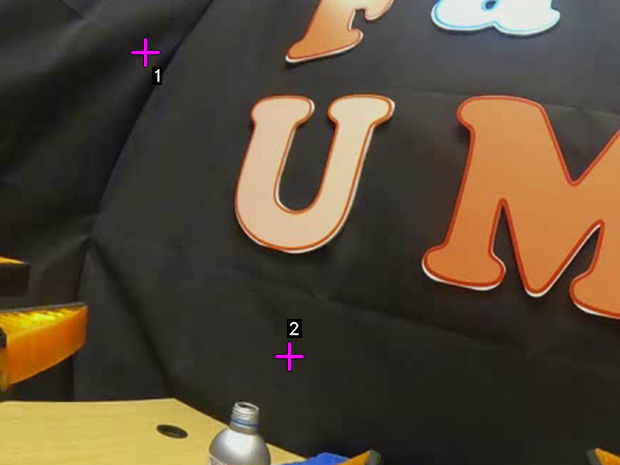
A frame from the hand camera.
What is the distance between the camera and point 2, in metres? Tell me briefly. 0.730 m, roughly.
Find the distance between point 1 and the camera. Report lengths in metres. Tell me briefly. Depth: 1.020 m.
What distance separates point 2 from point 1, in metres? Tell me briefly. Roughly 0.873 m in a straight line.
